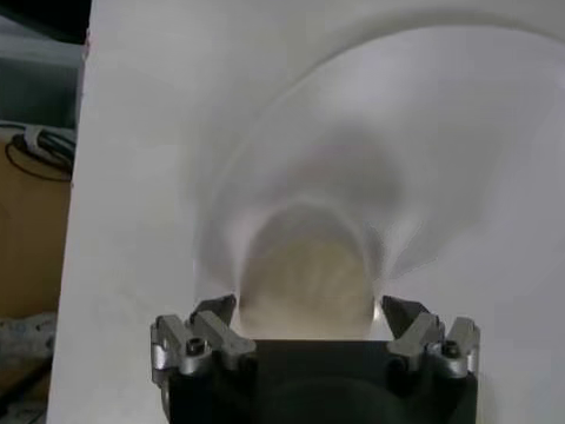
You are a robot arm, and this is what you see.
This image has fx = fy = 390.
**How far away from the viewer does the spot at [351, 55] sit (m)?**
0.222 m

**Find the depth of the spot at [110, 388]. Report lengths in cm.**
26.2 cm

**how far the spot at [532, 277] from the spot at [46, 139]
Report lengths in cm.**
84.5 cm

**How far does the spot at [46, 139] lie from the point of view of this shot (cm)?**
77.3 cm

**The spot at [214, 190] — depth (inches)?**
9.1 in

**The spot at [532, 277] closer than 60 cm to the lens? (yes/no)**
Yes

